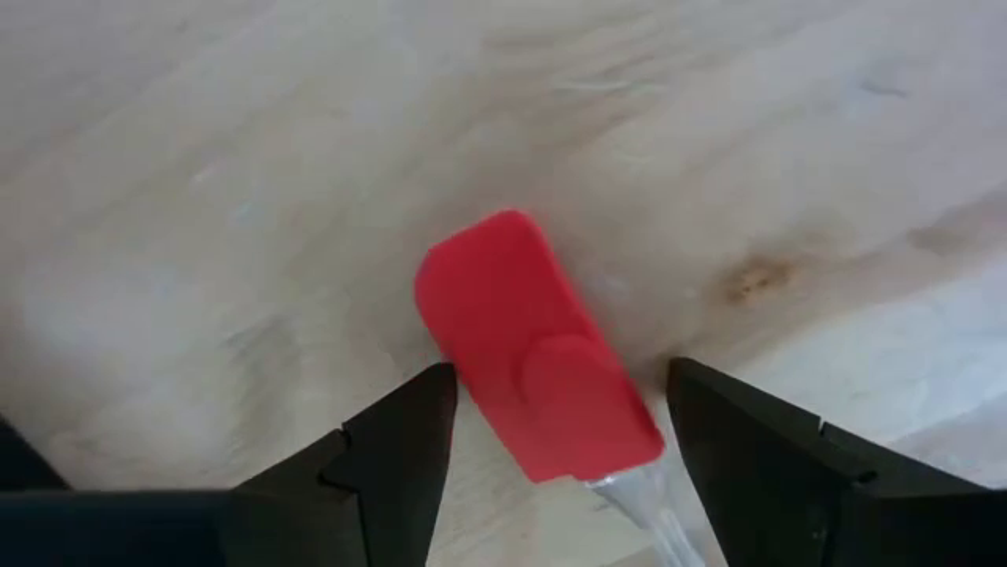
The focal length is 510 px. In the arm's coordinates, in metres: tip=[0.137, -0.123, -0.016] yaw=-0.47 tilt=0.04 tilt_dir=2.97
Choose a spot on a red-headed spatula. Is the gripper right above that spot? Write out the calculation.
Red-headed spatula: pixel (535, 370)
Going straight down, the gripper lands at: (554, 377)
Gap right in the picture ≈ -0.005 m
Gap up in the picture ≈ 0.004 m
Picture right, in the arm's axes = (cos(yaw), sin(yaw)) = (cos(-0.47), sin(-0.47)) = (0.892, -0.453)
Picture up, in the arm's axes = (-sin(yaw), cos(yaw)) = (0.453, 0.892)
Move = gap right · picture right + gap up · picture up = -0.005 · (0.892, -0.453) + 0.004 · (0.453, 0.892) = (-0.003, 0.006) m
New position = tip + move = (0.137, -0.123) + (-0.003, 0.006) = (0.134, -0.117) m
Length of the move = √((-0.003)² + 0.006²) = 0.007 m
Lined up (within 0.02 m)? 0.007 < 0.02, so yes
